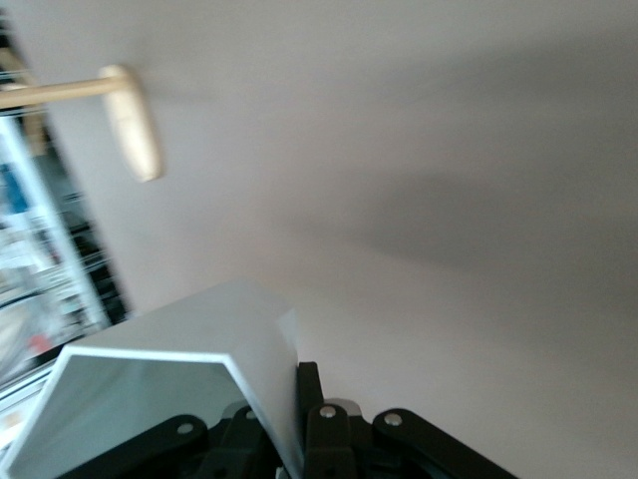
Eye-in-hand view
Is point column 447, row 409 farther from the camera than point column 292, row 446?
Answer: yep
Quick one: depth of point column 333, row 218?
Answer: about 43.3 cm
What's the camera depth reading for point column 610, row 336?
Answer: about 27.4 cm
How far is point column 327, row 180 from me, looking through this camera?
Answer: about 41.4 cm
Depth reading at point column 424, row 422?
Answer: about 10.9 cm
